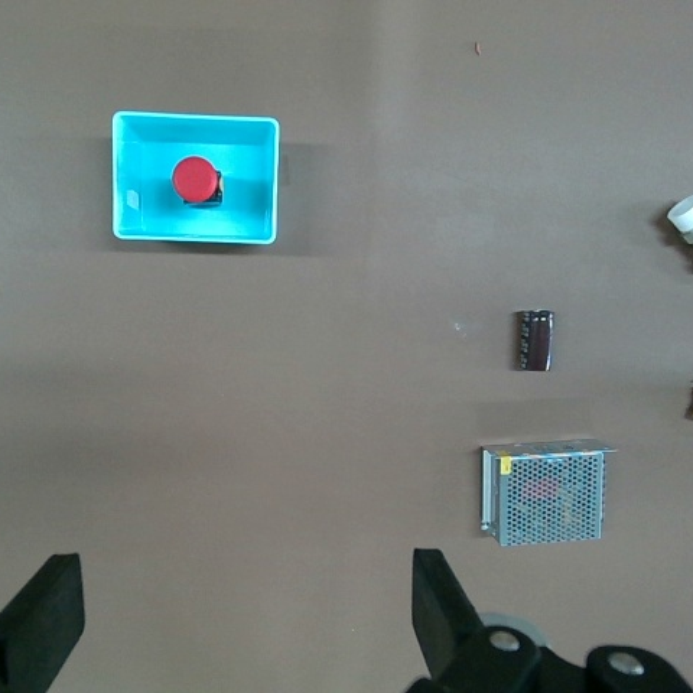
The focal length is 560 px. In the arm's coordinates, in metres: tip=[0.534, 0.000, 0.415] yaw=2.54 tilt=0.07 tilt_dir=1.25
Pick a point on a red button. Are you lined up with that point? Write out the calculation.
Red button: at (192, 173)
Where the gripper would land: (268, 350)
Gap right in the picture ≈ -0.061 m
Gap up in the picture ≈ 0.166 m
Picture right, in the arm's axes = (cos(yaw), sin(yaw)) = (cos(2.54), sin(2.54)) = (-0.824, 0.566)
Picture up, in the arm's axes = (-sin(yaw), cos(yaw)) = (-0.566, -0.824)
Move = gap right × picture right + gap up × picture up = -0.061 × (-0.824, 0.566) + 0.166 × (-0.566, -0.824) = (-0.044, -0.171) m
Target = tip + move = (0.534, 0.000) + (-0.044, -0.171) = (0.490, -0.171) m
Length of the move = √((-0.044)² + (-0.171)²) = 0.177 m
Lined up (within 0.02 m)? 0.177 ≥ 0.02, so no
